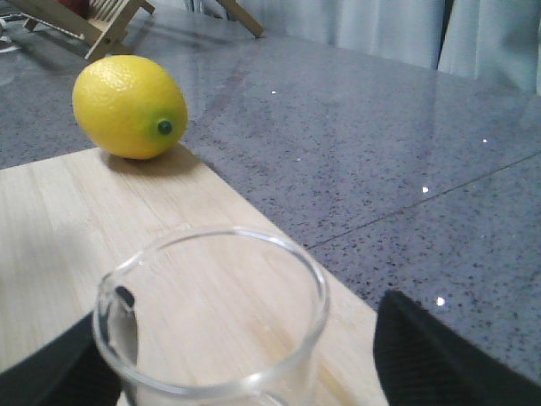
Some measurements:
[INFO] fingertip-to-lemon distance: 18 centimetres.
